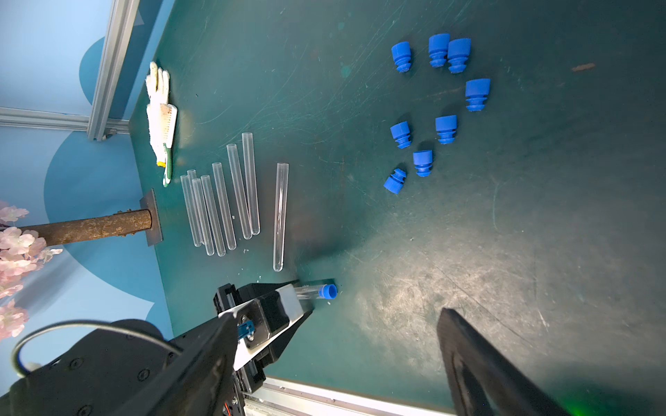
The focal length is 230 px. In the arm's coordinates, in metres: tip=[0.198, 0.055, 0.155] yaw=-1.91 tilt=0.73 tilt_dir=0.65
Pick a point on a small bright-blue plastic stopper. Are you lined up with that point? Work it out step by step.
Small bright-blue plastic stopper: at (401, 51)
Where the gripper would land if it went straight down: (433, 242)
Gap right in the picture ≈ -0.029 m
Gap up in the picture ≈ 0.157 m
Picture right, in the arm's axes = (cos(yaw), sin(yaw)) = (cos(-1.91), sin(-1.91)) = (-0.333, -0.943)
Picture up, in the arm's axes = (-sin(yaw), cos(yaw)) = (0.943, -0.333)
Move = gap right * picture right + gap up * picture up = -0.029 * (-0.333, -0.943) + 0.157 * (0.943, -0.333) = (0.158, -0.025) m
New position = tip + move = (0.198, 0.055) + (0.158, -0.025) = (0.356, 0.030) m
Distance to move = sqrt(0.158^2 + (-0.025)^2) = 0.160 m
Lined up (within 0.02 m)? 0.160 >= 0.02, so no
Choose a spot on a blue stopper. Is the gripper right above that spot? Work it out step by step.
Blue stopper: at (461, 45)
Where the gripper would land if it went straight down: (433, 242)
Gap right in the picture ≈ 0.019 m
Gap up in the picture ≈ 0.148 m
Picture right, in the arm's axes = (cos(yaw), sin(yaw)) = (cos(-1.91), sin(-1.91)) = (-0.333, -0.943)
Picture up, in the arm's axes = (-sin(yaw), cos(yaw)) = (0.943, -0.333)
Move = gap right * picture right + gap up * picture up = 0.019 * (-0.333, -0.943) + 0.148 * (0.943, -0.333) = (0.133, -0.067) m
New position = tip + move = (0.198, 0.055) + (0.133, -0.067) = (0.331, -0.012) m
Distance to move = sqrt(0.133^2 + (-0.067)^2) = 0.149 m
Lined up (within 0.02 m)? 0.149 >= 0.02, so no
